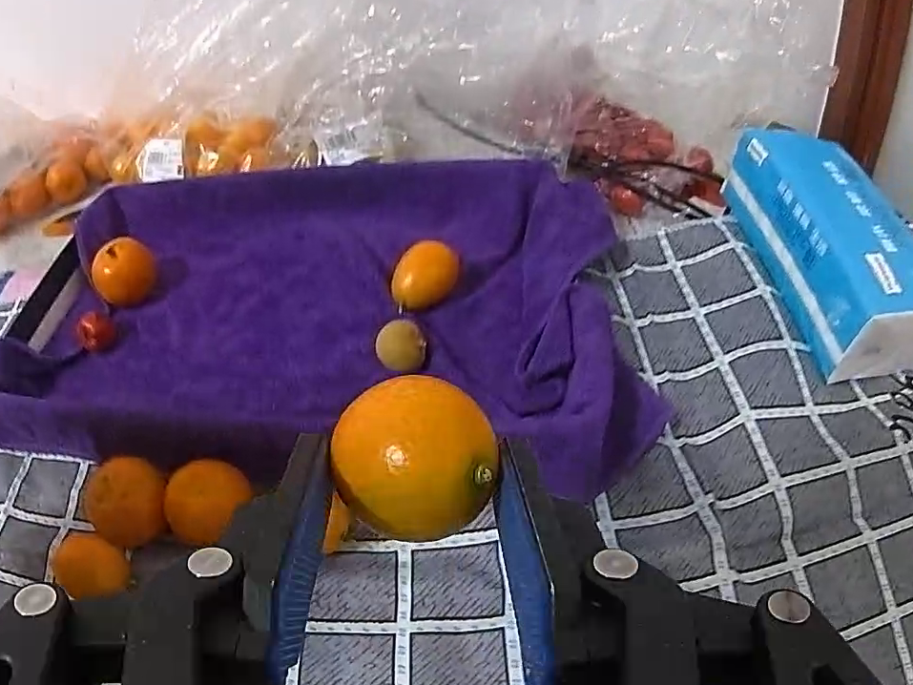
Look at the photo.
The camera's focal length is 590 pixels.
1. If the large orange at x=414, y=447 were tagged 'large' and the blue tissue pack tagged 'small', would the tags be wrong?
Options: yes | no
yes
2. Would it be wrong to deny that the blue tissue pack is to the left of the large orange at x=414, y=447, from the camera's perspective?
Options: yes | no
no
3. If the photo were cut along a vertical line running between the large orange at x=414, y=447 and the blue tissue pack, which piece would hold the large orange at x=414, y=447, the left or right one?
Options: left | right
left
4. If an opening were sized for the large orange at x=414, y=447 but the blue tissue pack needed to pass through, would it be too wide or too narrow?
Options: too wide | too narrow
too narrow
5. First claim: the large orange at x=414, y=447 is closer to the camera than the blue tissue pack. Second claim: the blue tissue pack is closer to the camera than the large orange at x=414, y=447. Which should be rejected, the second claim or the first claim?
Options: the second claim | the first claim
the second claim
